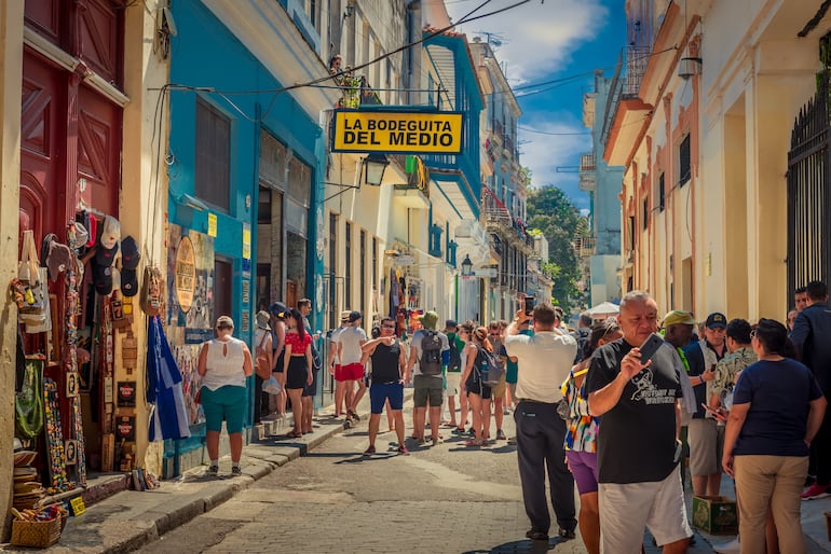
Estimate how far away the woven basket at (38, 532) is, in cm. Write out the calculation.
Endpoints: (10, 534), (60, 533)
True span: about 33.1 cm
Apparent span = sqrt((60 - 10)^2 + (534 - 533)^2) = 50 px
Focal length: about 1040 px
Distance = focal length * true span / apparent span = 1040 * 33.1 / 50 = 688.5 cm
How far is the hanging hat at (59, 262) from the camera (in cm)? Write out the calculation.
Endpoints: (53, 241), (53, 282)
True span: about 32.1 cm
Apparent span = 282 - 241 = 41 px
Distance = focal length * true span / apparent span = 1040 * 32.1 / 41 = 814.2 cm
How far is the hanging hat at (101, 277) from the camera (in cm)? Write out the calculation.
Endpoints: (102, 265), (104, 295)
True span: about 26.7 cm
Apparent span = sqrt((104 - 102)^2 + (295 - 265)^2) = 30 px
Distance = focal length * true span / apparent span = 1040 * 26.7 / 30 = 925.6 cm
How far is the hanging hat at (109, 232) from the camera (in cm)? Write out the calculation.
Endpoints: (114, 217), (108, 249)
True span: about 28.3 cm
Apparent span = sqrt((114 - 108)^2 + (249 - 217)^2) = 33 px
Distance = focal length * true span / apparent span = 1040 * 28.3 / 33 = 891.9 cm
